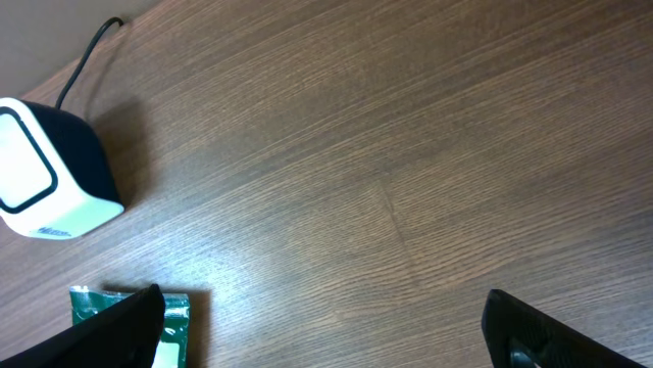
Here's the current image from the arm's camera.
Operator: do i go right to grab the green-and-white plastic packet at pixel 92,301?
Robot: No.
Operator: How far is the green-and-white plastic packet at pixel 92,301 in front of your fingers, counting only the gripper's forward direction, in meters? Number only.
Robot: 0.175
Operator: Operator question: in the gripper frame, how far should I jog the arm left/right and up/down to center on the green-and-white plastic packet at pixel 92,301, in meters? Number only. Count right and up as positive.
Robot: [-0.231, -0.171]
